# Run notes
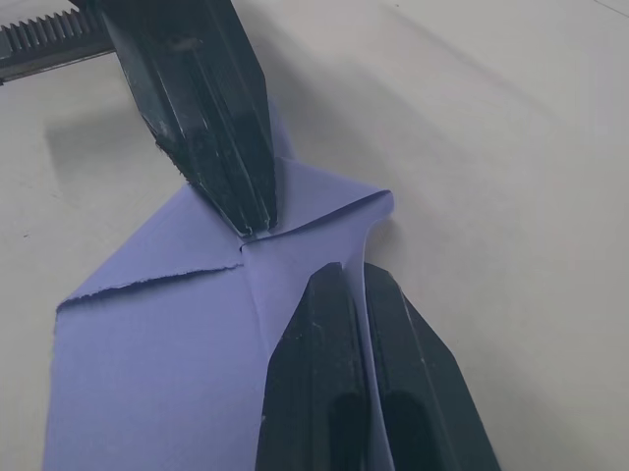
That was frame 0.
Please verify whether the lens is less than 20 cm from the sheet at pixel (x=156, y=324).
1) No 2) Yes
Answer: 2
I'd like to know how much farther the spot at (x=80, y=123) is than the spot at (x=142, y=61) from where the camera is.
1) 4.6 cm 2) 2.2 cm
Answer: 1
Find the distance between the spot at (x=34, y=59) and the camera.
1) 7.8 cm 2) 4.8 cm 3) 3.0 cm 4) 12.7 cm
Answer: 4
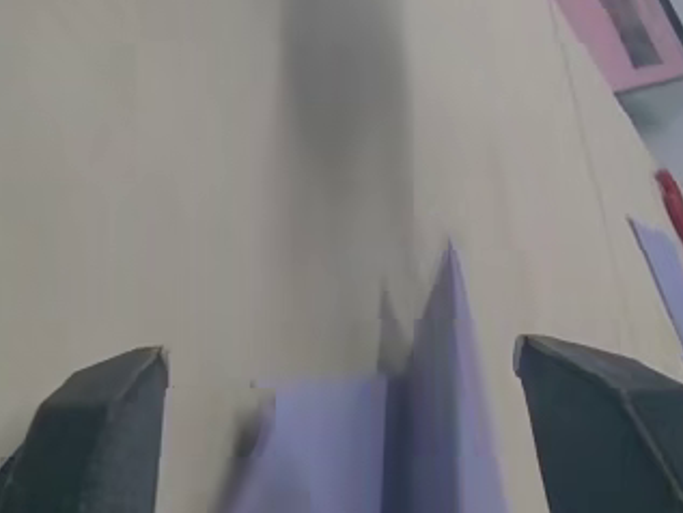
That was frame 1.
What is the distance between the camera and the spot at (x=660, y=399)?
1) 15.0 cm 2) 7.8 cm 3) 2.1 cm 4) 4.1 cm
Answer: 2
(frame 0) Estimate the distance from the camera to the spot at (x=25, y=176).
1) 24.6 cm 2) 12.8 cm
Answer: 2
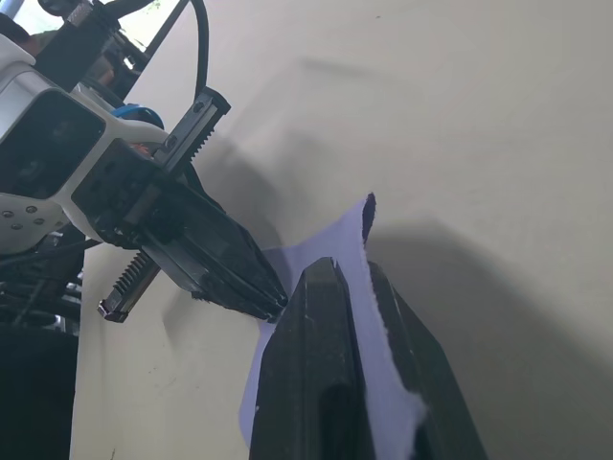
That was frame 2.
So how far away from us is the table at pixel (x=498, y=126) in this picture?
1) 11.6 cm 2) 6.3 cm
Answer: 1
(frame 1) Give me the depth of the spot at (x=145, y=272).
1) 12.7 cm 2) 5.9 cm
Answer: 1
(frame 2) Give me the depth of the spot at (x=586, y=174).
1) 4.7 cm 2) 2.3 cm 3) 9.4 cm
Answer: 3
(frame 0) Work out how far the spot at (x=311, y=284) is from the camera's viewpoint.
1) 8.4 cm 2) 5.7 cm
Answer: 1
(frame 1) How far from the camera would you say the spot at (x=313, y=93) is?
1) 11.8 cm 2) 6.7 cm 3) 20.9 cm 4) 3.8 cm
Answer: 3
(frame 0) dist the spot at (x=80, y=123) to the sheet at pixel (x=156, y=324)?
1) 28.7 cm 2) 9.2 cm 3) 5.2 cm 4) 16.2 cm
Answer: 2
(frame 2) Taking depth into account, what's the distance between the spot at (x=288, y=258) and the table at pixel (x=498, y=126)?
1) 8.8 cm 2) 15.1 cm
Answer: 1
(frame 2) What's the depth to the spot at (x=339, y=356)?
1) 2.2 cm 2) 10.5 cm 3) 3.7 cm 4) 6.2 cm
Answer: 4
